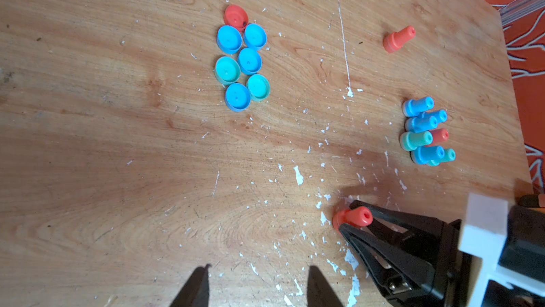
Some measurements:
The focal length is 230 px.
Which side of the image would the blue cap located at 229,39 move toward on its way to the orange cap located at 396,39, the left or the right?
right
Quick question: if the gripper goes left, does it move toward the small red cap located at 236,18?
yes
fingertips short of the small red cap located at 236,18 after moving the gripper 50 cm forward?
no
